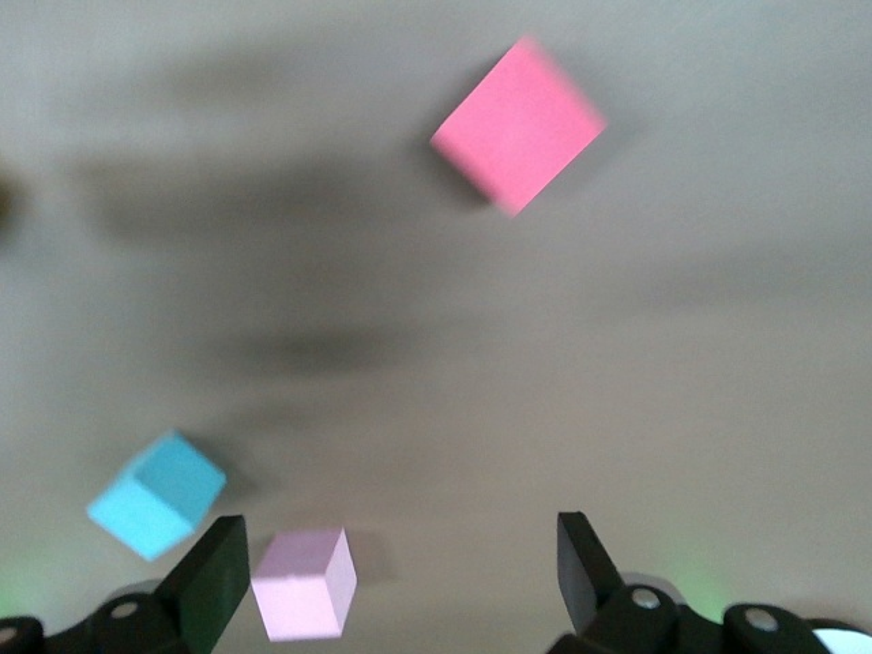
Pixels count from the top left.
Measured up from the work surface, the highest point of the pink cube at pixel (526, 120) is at 5.8 cm.
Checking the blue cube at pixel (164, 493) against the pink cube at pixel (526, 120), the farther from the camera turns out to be the blue cube.
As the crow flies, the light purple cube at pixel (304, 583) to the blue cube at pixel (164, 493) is 12.8 cm.
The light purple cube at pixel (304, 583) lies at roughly 41.4 cm from the camera.
